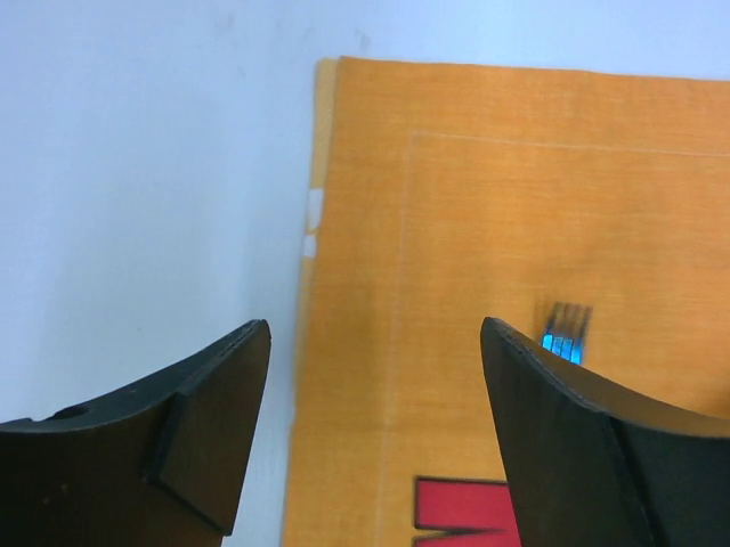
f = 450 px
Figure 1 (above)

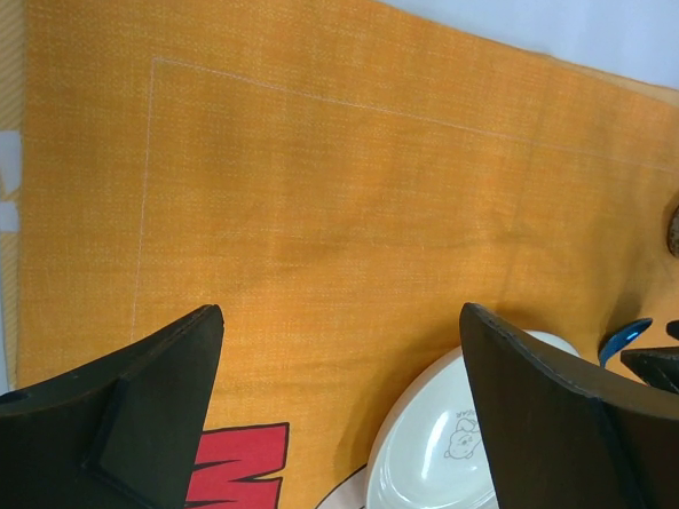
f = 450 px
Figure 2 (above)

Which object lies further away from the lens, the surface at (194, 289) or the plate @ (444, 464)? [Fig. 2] The plate @ (444, 464) is farther.
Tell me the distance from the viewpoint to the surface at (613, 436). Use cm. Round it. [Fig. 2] It's roughly 6 centimetres from the lens.
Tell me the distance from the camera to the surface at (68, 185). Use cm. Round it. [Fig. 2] Approximately 19 centimetres.
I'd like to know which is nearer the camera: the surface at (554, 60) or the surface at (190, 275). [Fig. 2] That would be the surface at (190, 275).
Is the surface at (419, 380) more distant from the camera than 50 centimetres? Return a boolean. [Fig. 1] False
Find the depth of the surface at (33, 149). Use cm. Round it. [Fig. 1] The surface at (33, 149) sits about 27 centimetres away.
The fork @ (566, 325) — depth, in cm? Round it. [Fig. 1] Roughly 23 centimetres from the viewpoint.
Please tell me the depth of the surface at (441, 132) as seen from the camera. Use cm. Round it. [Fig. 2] 26 centimetres or so.
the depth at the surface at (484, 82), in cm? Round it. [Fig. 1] I'd estimate 27 centimetres.
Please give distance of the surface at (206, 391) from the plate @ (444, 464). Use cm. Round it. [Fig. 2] Roughly 27 centimetres in a straight line.
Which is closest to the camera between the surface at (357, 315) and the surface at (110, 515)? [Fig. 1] The surface at (110, 515) is closest.
